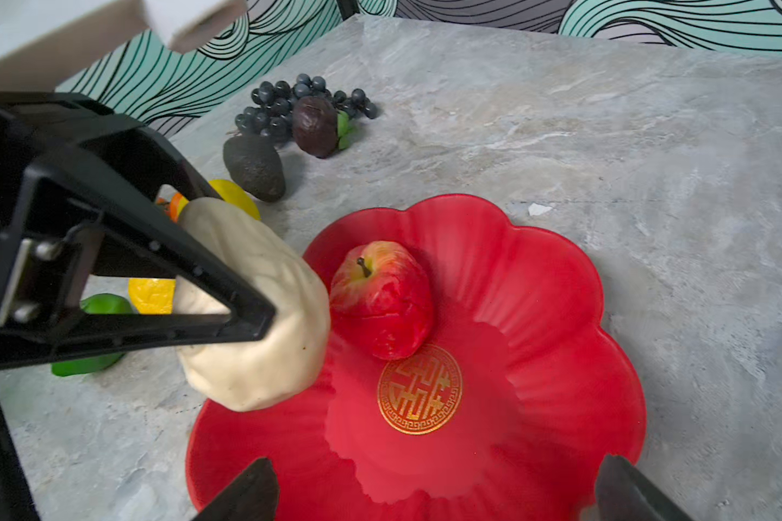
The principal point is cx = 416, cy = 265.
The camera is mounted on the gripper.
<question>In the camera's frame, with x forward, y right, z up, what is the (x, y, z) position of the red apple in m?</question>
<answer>(0.224, -0.032, -0.026)</answer>
